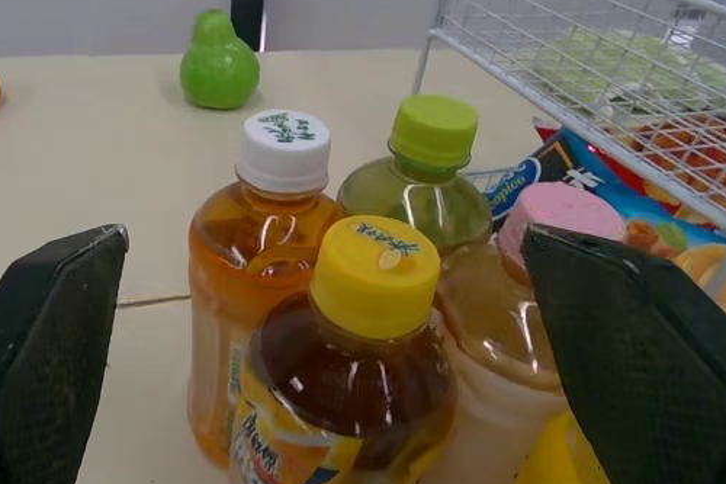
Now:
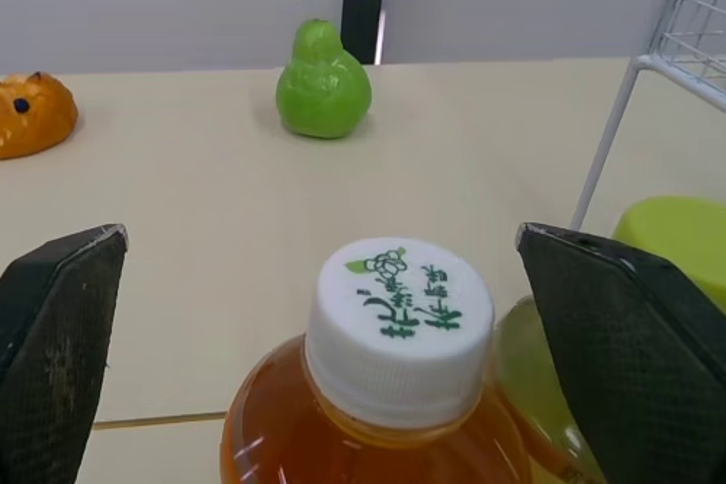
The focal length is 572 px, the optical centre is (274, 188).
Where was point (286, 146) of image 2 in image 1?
[190, 115]
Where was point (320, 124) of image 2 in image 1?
[217, 96]
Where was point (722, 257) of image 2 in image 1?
[438, 119]
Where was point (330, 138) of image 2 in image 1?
[226, 109]
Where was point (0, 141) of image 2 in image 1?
out of view
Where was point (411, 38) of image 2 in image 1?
[291, 30]
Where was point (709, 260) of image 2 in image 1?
[431, 120]
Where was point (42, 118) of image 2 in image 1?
out of view
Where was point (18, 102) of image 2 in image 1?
out of view
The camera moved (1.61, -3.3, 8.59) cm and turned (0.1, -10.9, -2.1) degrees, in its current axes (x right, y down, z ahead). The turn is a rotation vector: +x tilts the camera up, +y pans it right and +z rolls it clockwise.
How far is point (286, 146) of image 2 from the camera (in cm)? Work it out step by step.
Same point in image 1: (190, 115)
Lens distortion: small
Without the rotation = (190, 115) rotated by (-0.1, 10.9, 2.1) degrees = (302, 116)
Disparity in y = 116 − 146 = -30 px
Pixels from centre = 116 − 188 = -72 px
Depth = (focal length × move down − pixels from centre × move ahead) / disparity = (572 × (-3.3) − (-72) × 8.59) / (-30) = (-1887.6 − (-618.48)) / (-30) = -1269.12 / (-30) = 42.3 cm
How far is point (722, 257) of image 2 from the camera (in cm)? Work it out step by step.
Same point in image 1: (438, 119)
Lens distortion: too large to triangulate
Depth ≈ 9.9 cm
